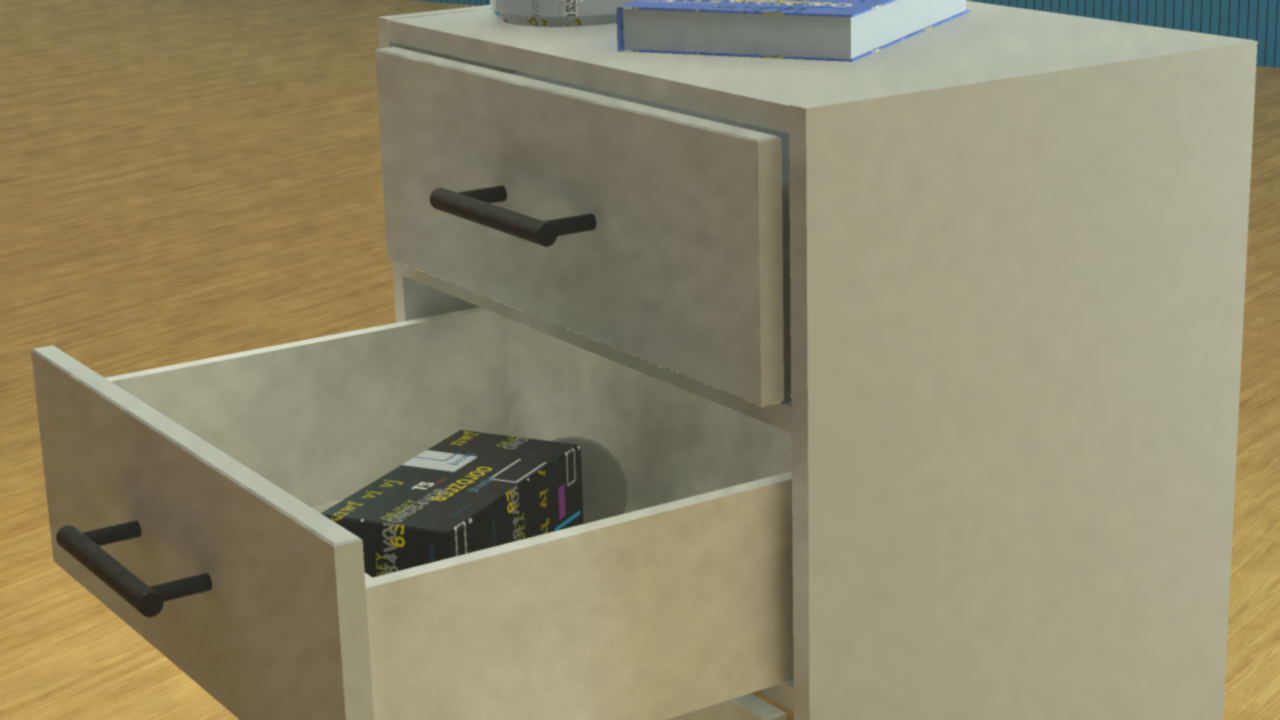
Tell me the distance from the viewpoint to the point at column 740, row 543.
Answer: Somewhere near 963 mm.
The book at column 777, row 26 is how far from the camera?
Answer: About 1034 mm from the camera.
Report the depth value at the point at column 1060, row 583.
Answer: The depth is 1051 mm.
What depth does the camera see the point at column 711, row 135 at?
Answer: 945 mm.
